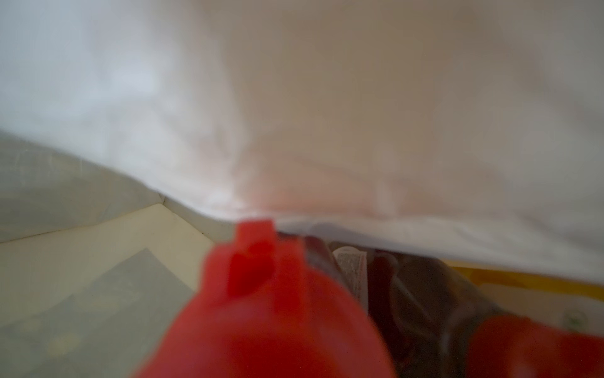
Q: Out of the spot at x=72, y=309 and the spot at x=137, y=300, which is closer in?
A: spot at x=72, y=309
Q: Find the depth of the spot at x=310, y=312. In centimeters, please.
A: 6.2
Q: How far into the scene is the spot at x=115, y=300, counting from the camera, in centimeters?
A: 14.0
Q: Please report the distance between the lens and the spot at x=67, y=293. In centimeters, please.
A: 12.9
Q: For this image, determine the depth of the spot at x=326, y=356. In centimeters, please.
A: 5.5
